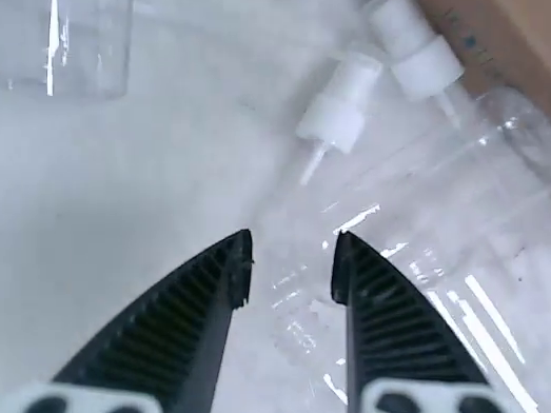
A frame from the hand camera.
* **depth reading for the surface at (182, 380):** 9 cm.
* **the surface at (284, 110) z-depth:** 20 cm.
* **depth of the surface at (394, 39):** 18 cm.
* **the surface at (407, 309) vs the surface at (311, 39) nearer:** The surface at (407, 309).
